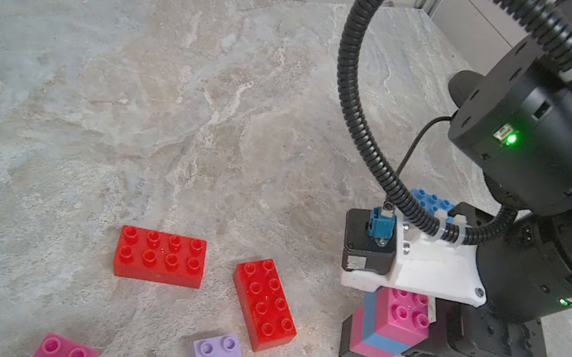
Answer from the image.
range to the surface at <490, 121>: 16.2 cm.
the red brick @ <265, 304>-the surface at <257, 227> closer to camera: The red brick @ <265, 304>.
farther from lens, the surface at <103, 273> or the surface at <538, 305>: The surface at <103, 273>.
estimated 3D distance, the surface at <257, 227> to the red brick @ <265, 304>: 7.7 cm.
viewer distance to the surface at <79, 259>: 26.7 cm.
